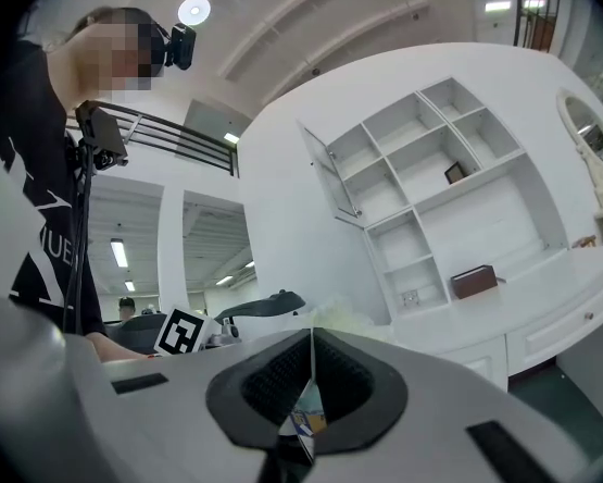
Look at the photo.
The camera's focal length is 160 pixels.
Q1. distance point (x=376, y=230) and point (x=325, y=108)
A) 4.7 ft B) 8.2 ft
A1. A

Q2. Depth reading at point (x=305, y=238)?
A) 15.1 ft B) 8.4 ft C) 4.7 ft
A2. C

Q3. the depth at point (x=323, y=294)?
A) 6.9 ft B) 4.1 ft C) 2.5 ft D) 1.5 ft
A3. B

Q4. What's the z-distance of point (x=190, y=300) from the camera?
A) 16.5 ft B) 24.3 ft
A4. A

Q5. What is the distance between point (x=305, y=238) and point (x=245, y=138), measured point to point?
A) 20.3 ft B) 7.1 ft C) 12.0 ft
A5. B

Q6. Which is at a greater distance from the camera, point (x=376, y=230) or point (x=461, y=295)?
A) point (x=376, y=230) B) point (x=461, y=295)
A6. A

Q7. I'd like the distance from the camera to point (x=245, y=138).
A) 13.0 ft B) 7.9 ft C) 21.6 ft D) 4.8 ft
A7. B

